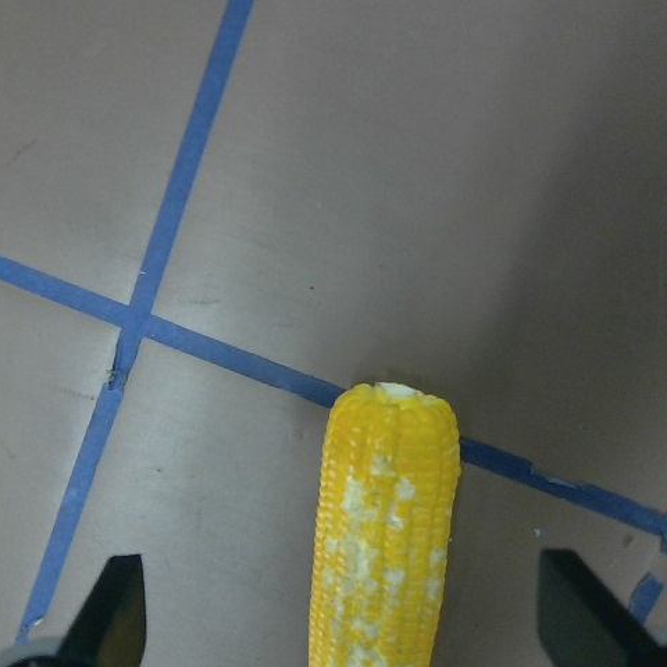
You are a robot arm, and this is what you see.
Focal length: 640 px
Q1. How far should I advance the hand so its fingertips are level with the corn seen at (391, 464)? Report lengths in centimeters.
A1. 6.5

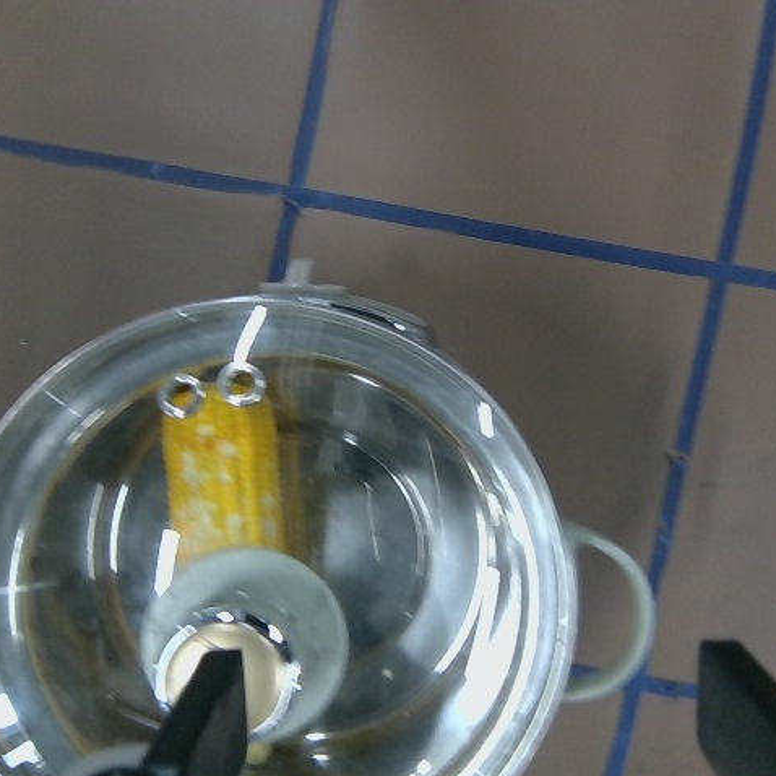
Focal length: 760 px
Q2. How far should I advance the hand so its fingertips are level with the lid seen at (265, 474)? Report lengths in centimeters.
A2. 18.2

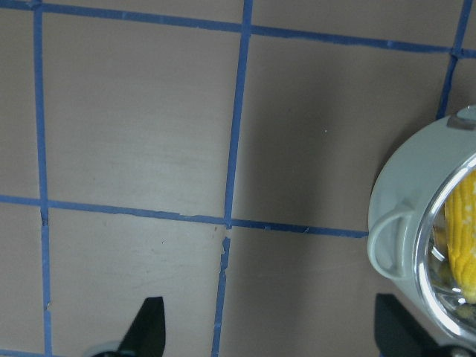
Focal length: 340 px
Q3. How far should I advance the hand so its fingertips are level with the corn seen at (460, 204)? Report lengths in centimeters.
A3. 19.8

